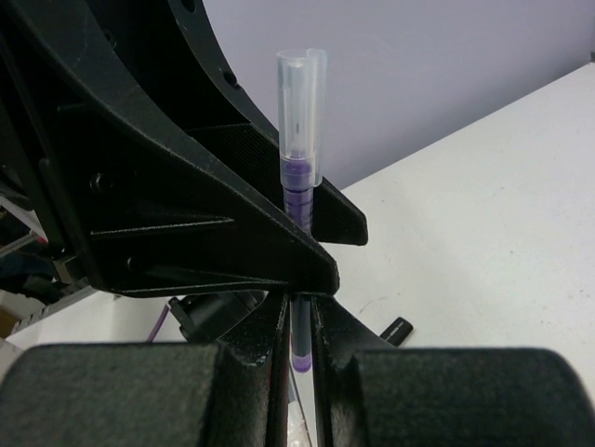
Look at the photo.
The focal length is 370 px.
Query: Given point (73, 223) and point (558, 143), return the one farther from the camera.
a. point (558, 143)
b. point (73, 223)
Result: a
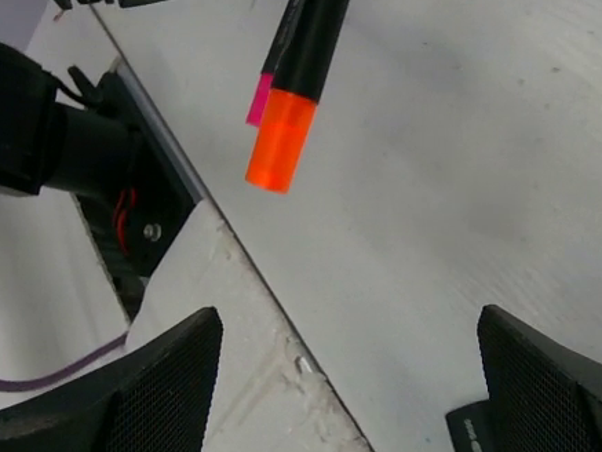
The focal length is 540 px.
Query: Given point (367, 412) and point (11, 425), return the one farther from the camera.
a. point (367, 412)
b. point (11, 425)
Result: a
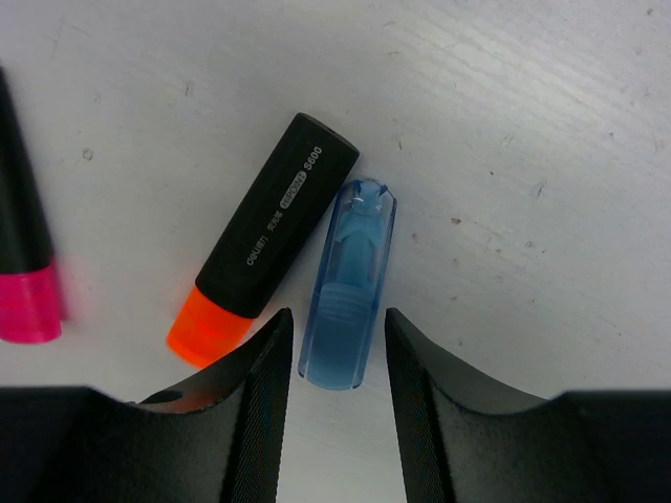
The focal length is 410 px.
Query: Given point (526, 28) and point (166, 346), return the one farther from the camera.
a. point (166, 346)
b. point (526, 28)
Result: a
